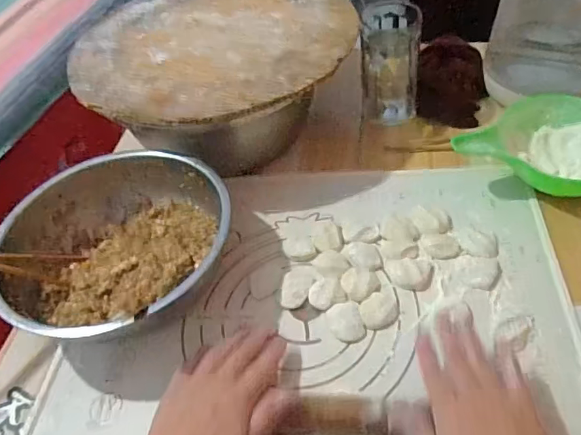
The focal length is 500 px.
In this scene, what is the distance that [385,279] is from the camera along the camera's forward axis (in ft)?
1.659

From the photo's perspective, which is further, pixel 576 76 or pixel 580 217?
pixel 576 76

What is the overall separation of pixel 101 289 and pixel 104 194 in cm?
13.4

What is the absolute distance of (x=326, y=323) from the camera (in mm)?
481

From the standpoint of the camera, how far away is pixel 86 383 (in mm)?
481

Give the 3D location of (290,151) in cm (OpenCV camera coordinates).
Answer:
(0.1, -8.7, 65.8)

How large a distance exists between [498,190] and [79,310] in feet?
1.535

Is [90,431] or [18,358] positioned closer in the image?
[90,431]

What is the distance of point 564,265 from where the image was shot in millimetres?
491

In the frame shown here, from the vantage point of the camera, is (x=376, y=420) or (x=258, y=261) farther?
(x=258, y=261)

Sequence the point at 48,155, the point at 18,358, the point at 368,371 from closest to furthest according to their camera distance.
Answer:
the point at 368,371 < the point at 18,358 < the point at 48,155

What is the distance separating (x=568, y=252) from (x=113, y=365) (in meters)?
0.471

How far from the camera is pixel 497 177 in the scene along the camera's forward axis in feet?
1.897

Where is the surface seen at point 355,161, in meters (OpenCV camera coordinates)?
(0.084, -0.072, 0.632)

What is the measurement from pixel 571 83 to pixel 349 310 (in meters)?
0.459

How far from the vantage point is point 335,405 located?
0.397 metres

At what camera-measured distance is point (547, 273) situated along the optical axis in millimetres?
486

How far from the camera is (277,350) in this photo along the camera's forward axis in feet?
1.486

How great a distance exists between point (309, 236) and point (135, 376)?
0.731 ft

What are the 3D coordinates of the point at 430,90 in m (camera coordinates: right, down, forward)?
(0.200, -0.182, 0.698)

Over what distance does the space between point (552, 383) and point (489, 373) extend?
0.266ft

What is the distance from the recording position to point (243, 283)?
52.9cm

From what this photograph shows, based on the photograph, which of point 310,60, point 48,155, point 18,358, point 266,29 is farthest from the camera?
point 48,155
